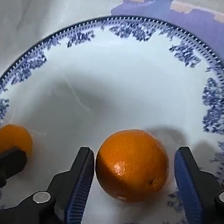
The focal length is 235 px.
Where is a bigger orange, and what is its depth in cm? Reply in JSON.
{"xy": [131, 164], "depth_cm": 10.7}
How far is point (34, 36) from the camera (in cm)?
25.8
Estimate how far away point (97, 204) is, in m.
0.134
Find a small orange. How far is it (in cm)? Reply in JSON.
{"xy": [11, 140], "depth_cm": 14.9}
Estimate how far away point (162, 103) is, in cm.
16.9
